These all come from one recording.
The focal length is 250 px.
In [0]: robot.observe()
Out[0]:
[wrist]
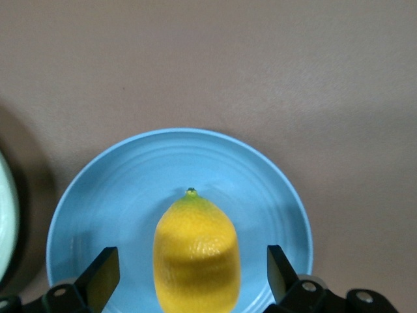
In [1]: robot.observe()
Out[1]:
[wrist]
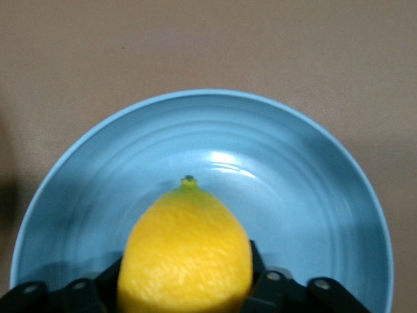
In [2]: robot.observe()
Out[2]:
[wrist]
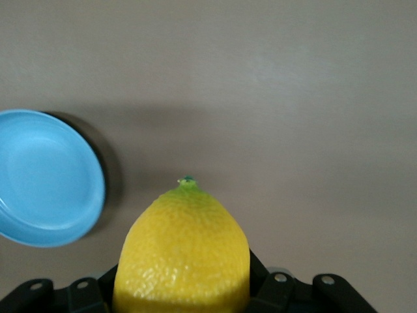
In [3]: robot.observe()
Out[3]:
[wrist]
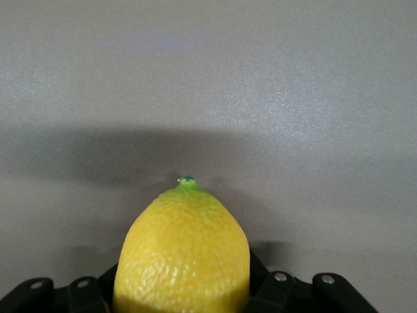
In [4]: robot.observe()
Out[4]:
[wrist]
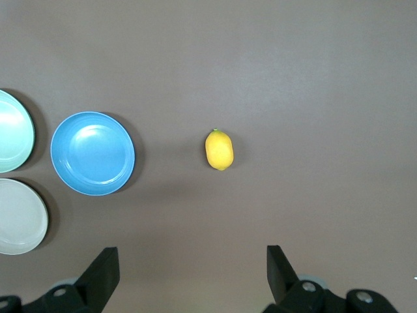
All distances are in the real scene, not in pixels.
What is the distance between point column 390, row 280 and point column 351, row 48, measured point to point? approximately 57.4 cm
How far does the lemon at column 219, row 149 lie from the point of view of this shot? approximately 53.1 cm
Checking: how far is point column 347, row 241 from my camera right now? approximately 61.7 cm
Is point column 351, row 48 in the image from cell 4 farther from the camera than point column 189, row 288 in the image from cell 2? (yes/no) yes
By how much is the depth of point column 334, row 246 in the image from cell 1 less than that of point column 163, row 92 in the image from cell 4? 42.3 cm
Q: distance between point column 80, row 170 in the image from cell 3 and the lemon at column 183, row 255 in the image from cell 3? approximately 9.1 cm
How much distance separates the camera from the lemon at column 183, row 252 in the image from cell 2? approximately 9.6 cm
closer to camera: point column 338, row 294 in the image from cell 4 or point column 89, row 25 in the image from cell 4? point column 89, row 25 in the image from cell 4
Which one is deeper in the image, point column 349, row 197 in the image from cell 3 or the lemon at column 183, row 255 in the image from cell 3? point column 349, row 197 in the image from cell 3
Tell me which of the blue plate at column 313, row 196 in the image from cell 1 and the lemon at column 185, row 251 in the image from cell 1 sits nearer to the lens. the lemon
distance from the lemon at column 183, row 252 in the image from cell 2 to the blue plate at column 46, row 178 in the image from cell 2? approximately 34.5 cm
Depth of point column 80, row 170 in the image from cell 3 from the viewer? approximately 14.6 cm
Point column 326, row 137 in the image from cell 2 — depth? approximately 34.0 cm
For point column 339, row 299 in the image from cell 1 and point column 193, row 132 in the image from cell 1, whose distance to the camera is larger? point column 193, row 132 in the image from cell 1
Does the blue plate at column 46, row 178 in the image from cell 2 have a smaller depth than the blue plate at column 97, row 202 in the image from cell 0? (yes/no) no
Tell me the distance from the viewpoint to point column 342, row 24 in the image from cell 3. approximately 13.5 cm
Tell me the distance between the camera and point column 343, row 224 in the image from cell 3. approximately 14.6 cm
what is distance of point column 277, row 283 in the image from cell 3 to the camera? approximately 10.2 cm
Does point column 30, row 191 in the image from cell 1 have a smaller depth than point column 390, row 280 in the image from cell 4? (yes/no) yes
